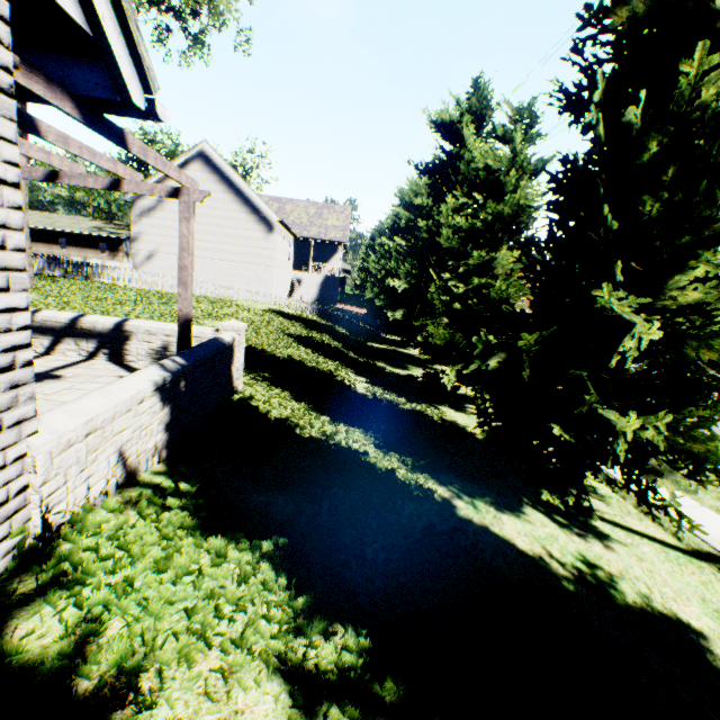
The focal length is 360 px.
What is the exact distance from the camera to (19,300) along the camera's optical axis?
217 centimetres

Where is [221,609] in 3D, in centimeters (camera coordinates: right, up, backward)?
(-89, -160, -231)

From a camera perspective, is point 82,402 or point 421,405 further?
point 421,405

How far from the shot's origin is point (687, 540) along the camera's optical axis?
5922 millimetres

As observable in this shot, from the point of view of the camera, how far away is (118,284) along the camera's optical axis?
2694 cm

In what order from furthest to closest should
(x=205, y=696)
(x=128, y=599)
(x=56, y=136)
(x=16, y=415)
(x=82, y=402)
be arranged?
1. (x=56, y=136)
2. (x=82, y=402)
3. (x=16, y=415)
4. (x=128, y=599)
5. (x=205, y=696)

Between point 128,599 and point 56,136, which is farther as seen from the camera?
point 56,136

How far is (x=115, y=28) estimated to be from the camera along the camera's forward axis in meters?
2.60

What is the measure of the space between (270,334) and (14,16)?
13518 millimetres

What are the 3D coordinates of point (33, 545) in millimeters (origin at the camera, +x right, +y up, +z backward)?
(-2204, -1248, -2428)

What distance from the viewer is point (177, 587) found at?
7.61 feet

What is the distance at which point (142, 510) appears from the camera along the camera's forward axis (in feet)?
9.00

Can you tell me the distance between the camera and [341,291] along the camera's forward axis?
173ft

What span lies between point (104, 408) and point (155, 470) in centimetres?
128

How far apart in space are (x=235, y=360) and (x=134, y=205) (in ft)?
83.5

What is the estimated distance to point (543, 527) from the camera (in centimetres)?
561

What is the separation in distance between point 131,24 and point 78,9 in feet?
1.14

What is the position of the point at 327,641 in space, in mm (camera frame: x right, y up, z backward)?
(-221, -1942, -2480)

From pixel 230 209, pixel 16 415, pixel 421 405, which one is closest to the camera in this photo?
pixel 16 415

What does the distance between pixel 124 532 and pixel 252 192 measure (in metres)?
26.8

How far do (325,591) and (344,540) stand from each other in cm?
80

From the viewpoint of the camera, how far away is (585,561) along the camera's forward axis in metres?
5.00

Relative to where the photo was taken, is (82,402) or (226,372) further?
(226,372)
